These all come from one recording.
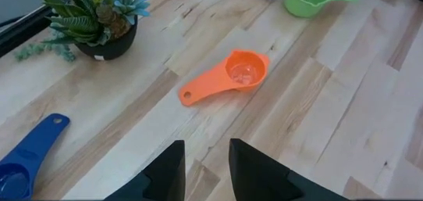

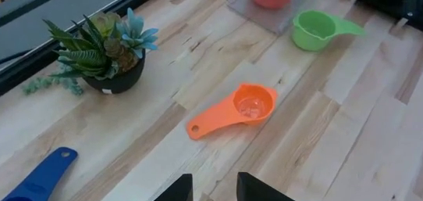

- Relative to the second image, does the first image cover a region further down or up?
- Down
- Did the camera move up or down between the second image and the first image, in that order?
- Down
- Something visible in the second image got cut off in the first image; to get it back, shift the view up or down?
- Up
